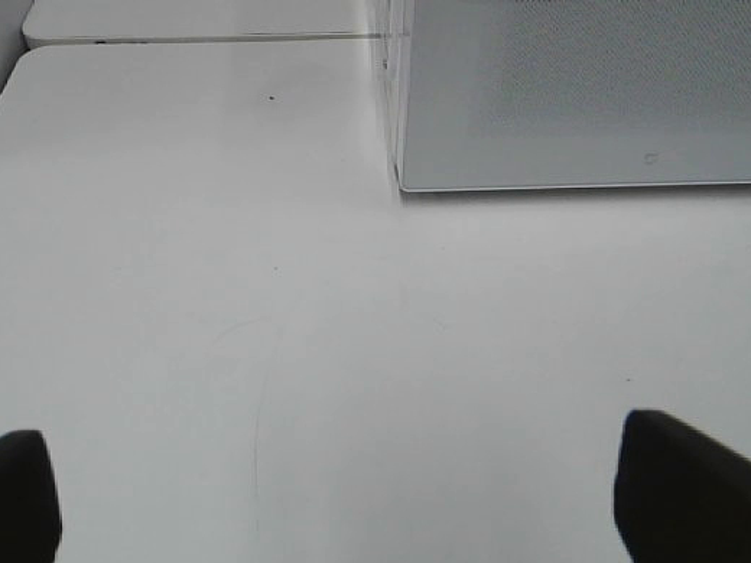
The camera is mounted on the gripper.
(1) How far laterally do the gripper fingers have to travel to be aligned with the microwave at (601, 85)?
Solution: Right 0.175 m
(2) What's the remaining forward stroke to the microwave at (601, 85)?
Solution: 0.381 m
